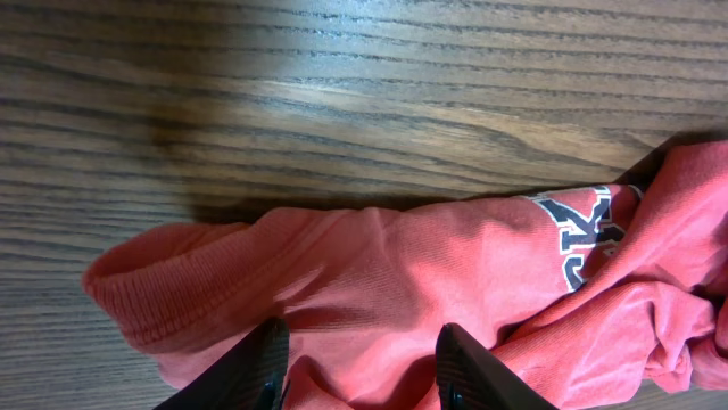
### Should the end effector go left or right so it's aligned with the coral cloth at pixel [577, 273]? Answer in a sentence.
The side of the gripper that the coral cloth is on is the right.

